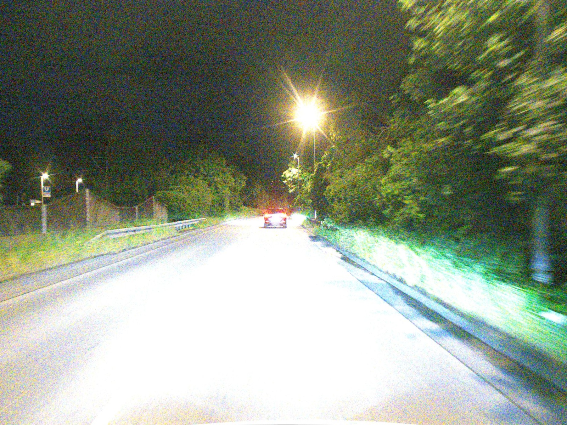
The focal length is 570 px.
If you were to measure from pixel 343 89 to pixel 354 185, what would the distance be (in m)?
19.1

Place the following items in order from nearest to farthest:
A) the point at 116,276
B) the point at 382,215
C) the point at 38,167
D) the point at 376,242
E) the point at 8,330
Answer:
1. the point at 8,330
2. the point at 116,276
3. the point at 376,242
4. the point at 382,215
5. the point at 38,167

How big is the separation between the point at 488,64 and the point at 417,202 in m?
5.10

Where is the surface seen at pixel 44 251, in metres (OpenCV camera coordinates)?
(-5.84, 0.91, 13.96)

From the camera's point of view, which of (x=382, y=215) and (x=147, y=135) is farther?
(x=147, y=135)

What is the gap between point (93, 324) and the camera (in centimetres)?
775

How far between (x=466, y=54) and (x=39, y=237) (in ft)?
40.8

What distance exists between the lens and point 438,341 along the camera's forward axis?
681 centimetres

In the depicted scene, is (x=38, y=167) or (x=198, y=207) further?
(x=38, y=167)

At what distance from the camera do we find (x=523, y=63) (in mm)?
7638

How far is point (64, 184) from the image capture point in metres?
77.0

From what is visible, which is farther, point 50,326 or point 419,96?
point 419,96

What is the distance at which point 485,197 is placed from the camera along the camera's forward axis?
27.5 ft

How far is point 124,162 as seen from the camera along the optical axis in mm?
45542

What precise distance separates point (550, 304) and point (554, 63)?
3.33m

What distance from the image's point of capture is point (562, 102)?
19.2 feet

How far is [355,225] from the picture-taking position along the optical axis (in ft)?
61.0

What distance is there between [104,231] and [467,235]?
1272 centimetres

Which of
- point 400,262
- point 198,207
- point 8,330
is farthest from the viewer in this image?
point 198,207

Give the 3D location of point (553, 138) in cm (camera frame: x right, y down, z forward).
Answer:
(253, -66, 535)

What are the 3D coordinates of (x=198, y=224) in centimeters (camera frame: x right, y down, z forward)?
(-623, 83, 4182)

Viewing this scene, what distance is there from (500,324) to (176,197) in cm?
3311

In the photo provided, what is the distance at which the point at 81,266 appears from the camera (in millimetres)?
14839
